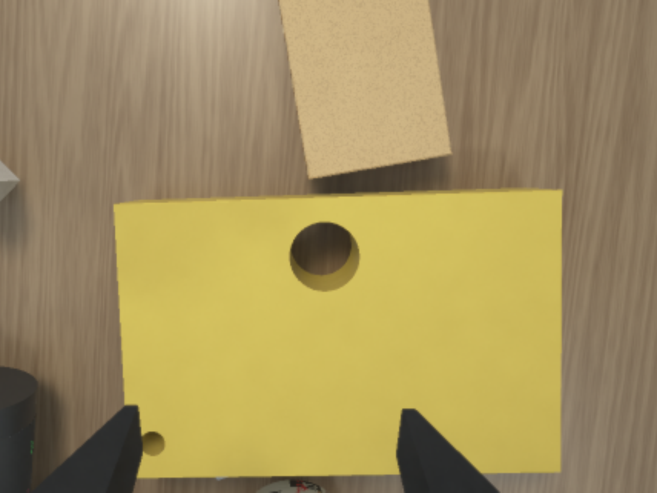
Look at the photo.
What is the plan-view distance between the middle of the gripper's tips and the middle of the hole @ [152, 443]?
~8.3 centimeters
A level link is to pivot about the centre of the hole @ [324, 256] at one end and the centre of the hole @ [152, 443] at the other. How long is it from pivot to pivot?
~12.0 centimeters
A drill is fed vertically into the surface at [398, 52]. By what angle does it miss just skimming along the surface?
~90 deg
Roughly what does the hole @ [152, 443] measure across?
~1.2 centimeters
